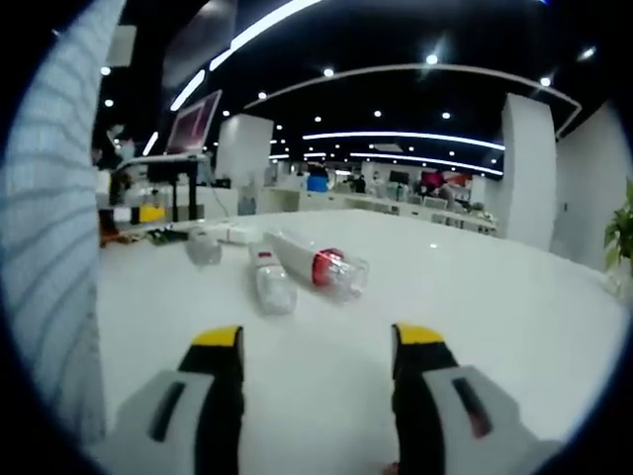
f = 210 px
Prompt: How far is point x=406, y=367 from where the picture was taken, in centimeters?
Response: 6.7

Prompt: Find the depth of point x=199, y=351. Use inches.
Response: 3.0

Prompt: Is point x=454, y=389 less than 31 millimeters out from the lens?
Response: nope

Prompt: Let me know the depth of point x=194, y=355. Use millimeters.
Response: 72

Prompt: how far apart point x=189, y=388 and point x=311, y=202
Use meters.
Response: 3.388

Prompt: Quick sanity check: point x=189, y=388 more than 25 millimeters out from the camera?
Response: yep

